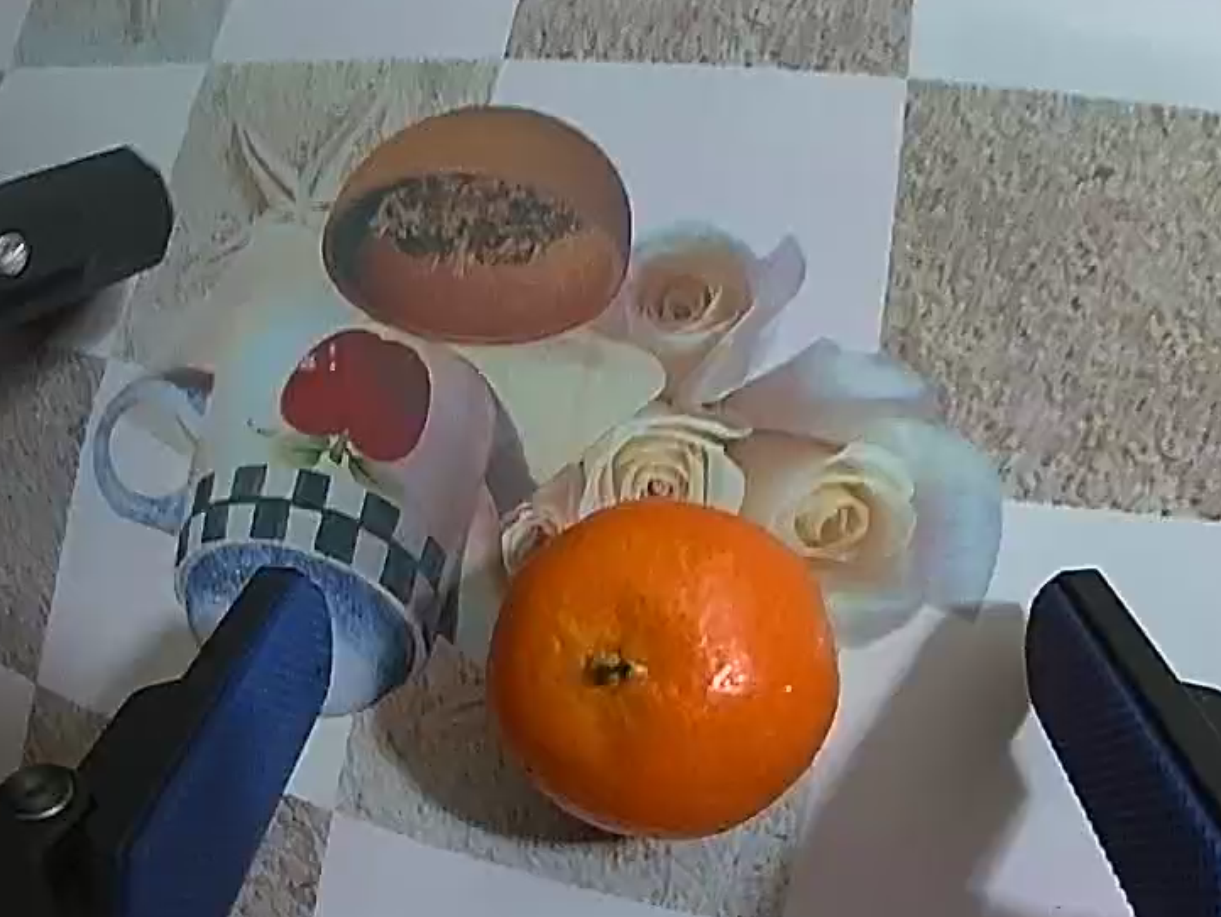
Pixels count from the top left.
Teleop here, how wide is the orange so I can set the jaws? roughly 3.8 cm
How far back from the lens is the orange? roughly 10.0 cm
